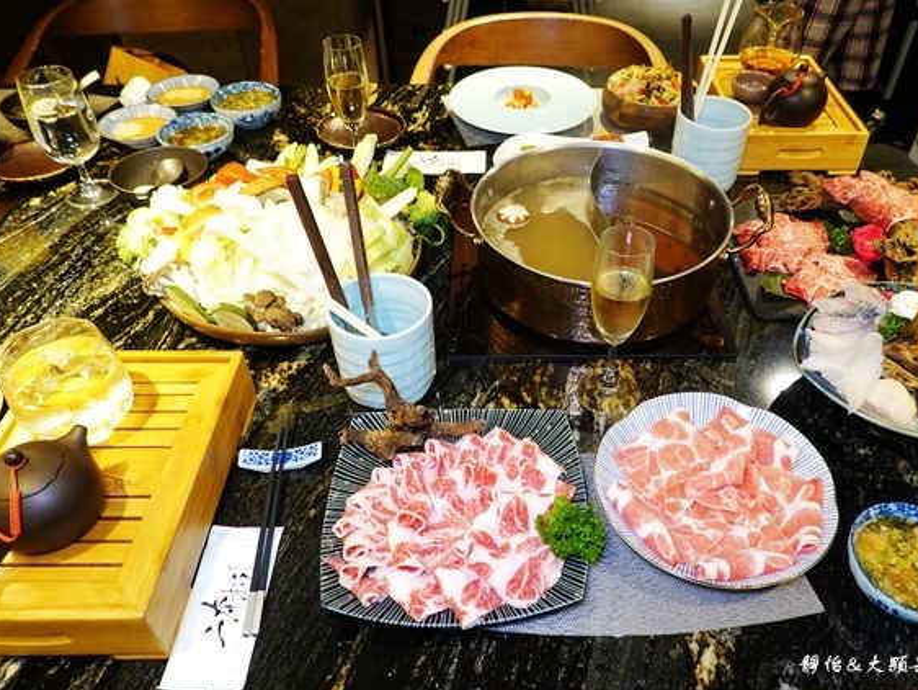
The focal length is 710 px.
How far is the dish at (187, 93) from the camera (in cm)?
118.8
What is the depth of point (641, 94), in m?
1.197
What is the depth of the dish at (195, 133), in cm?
107.6
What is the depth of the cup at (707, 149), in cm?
102.5
